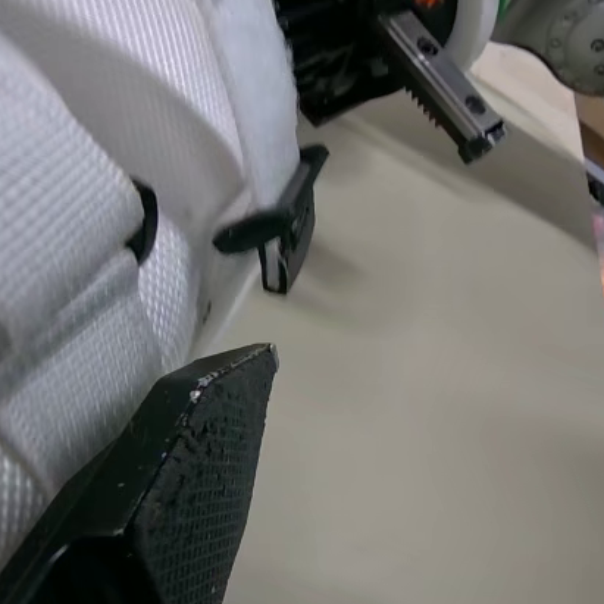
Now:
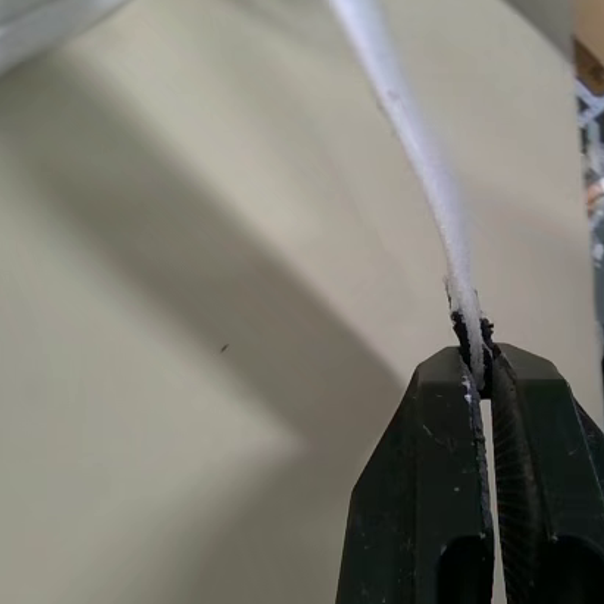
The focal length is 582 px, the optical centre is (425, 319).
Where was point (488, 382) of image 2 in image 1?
on the gripper
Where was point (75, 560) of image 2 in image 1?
out of view
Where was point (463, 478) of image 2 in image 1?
on the gripper
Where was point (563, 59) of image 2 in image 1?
[585, 251]
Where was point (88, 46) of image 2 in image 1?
hidden
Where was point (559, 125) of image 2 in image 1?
[585, 326]
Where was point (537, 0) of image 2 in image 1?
[555, 198]
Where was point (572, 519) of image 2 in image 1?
on the gripper
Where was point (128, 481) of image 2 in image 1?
out of view
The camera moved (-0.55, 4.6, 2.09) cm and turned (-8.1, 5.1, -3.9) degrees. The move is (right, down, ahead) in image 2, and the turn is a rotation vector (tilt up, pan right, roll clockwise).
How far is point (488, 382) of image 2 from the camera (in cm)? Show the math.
Same point in image 1: it moves with the camera, so can't triangulate
Estimated depth ≈ 9.8 cm
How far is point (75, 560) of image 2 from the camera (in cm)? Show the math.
Same point in image 1: out of view, so can't triangulate
Estimated depth ≈ 7.3 cm
